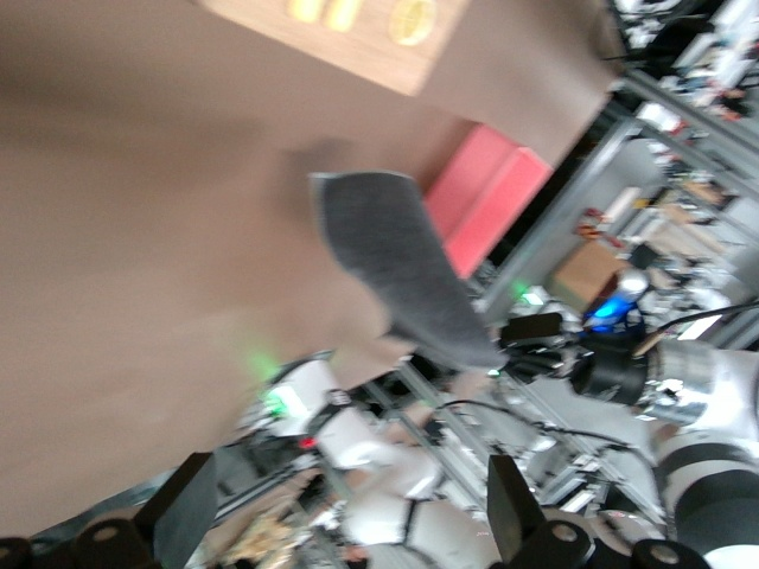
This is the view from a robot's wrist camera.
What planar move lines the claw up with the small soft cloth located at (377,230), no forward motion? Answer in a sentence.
The lateral and vertical move bringing the gripper in line with the small soft cloth is 0 inches to the right and 4 inches up.
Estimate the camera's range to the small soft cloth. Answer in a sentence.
From the lens, the small soft cloth is about 21 inches away.
